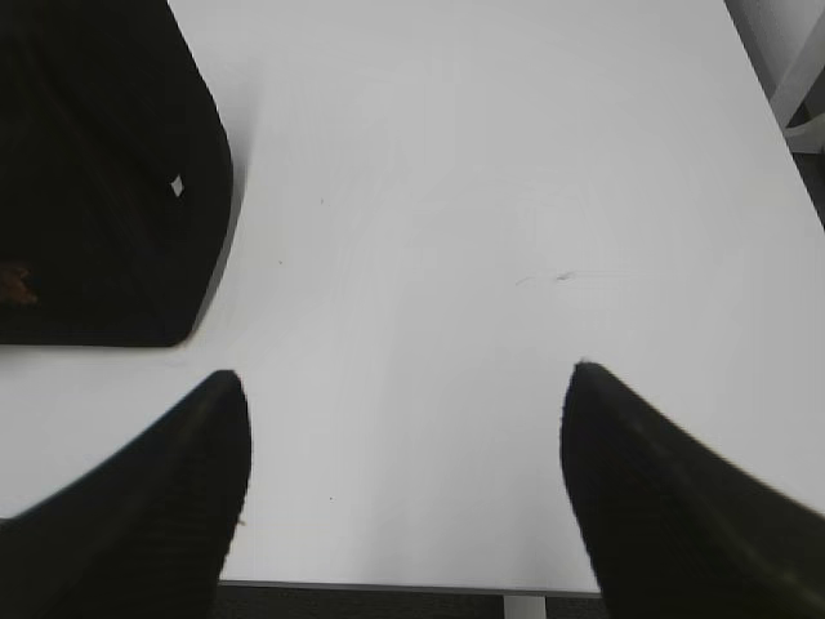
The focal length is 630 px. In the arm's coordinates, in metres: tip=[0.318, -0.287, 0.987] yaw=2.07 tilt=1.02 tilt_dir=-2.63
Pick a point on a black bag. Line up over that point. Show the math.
Black bag: at (126, 261)
Spot straight below the gripper: (414, 602)
Offset right in the picture ≈ -0.145 m
Offset up in the picture ≈ 0.151 m
Picture right, in the arm's axes = (cos(yaw), sin(yaw)) = (cos(2.07), sin(2.07)) = (-0.479, 0.878)
Picture up, in the arm's axes = (-sin(yaw), cos(yaw)) = (-0.878, -0.479)
Move = offset right · picture right + offset up · picture up = -0.145 · (-0.479, 0.878) + 0.151 · (-0.878, -0.479) = (-0.063, -0.200) m
New position = tip + move = (0.318, -0.287) + (-0.063, -0.200) = (0.255, -0.487) m
Length of the move = √((-0.063)² + (-0.200)²) = 0.210 m
Already lined up (within 0.02 m)? 0.210 ≥ 0.02, so no
